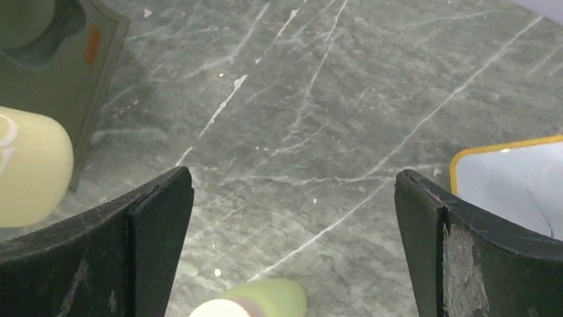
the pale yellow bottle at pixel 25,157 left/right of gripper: Left.
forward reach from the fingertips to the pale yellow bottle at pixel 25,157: 5.5 centimeters.
